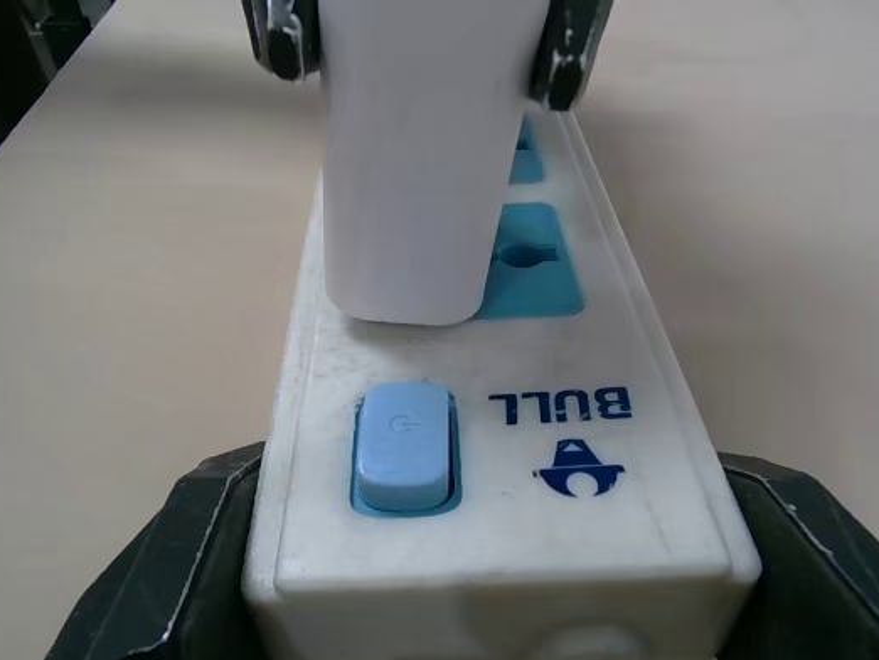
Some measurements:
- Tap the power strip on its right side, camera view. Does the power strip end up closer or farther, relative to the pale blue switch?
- closer
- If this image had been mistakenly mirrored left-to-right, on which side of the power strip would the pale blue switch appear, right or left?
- right
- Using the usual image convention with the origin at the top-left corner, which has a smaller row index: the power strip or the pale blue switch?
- the pale blue switch
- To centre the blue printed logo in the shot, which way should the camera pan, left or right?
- right
